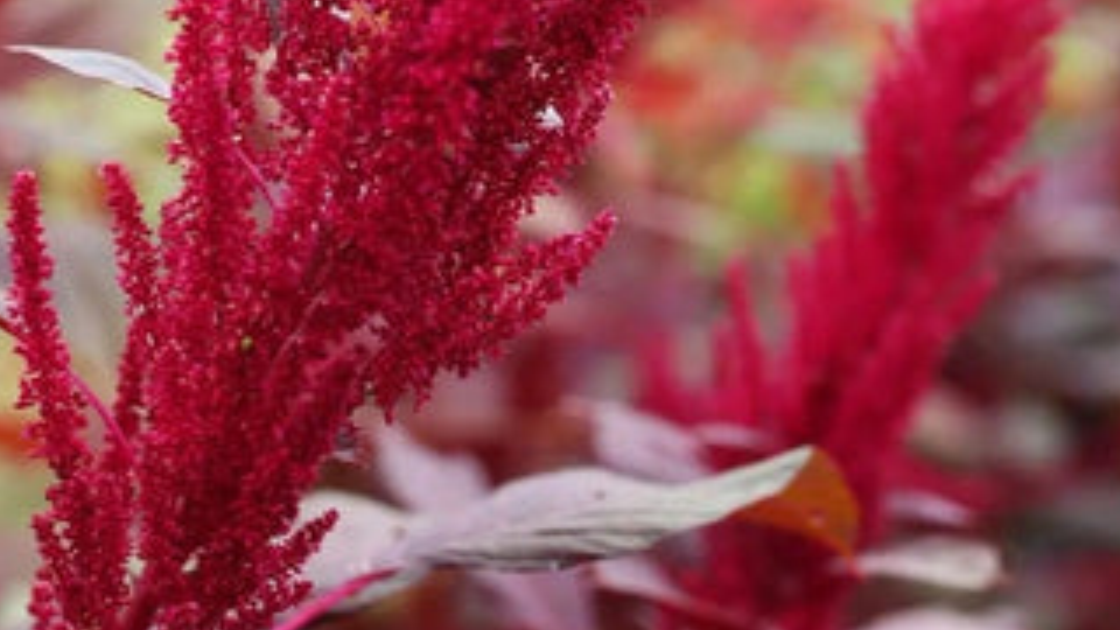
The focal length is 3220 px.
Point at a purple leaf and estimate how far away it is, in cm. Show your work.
Location: (540, 519)
Endpoints: (313, 558), (824, 474)
Span in the image = sqrt((824 - 313)**2 + (558 - 474)**2) = 518 px
Real span ~ 9.2 cm
Distance = focal length * real span / span in the image = 3220 * 9.2 / 518 = 57.2 cm
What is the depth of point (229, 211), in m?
0.49
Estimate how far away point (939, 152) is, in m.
0.66
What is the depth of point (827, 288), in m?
0.67
